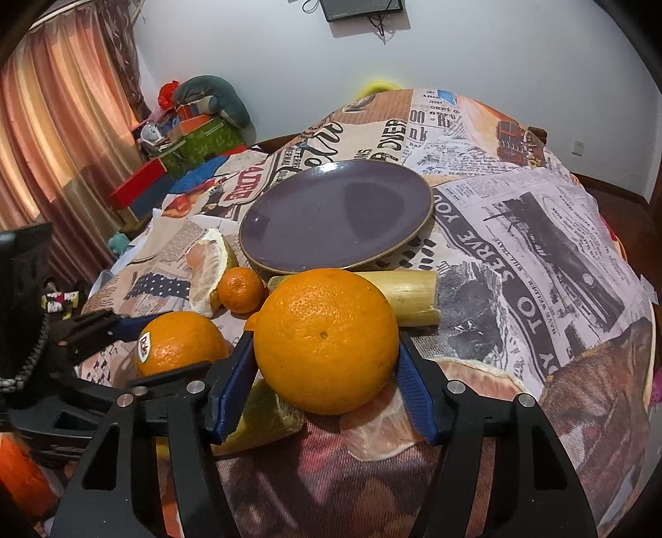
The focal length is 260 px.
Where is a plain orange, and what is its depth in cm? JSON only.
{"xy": [327, 342], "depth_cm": 8.6}
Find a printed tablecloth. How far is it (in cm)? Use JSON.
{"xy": [538, 232], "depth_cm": 17.8}
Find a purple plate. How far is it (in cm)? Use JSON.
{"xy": [337, 215], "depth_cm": 25.2}
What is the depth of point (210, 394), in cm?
7.1
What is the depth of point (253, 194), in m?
0.331
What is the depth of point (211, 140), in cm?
134.7
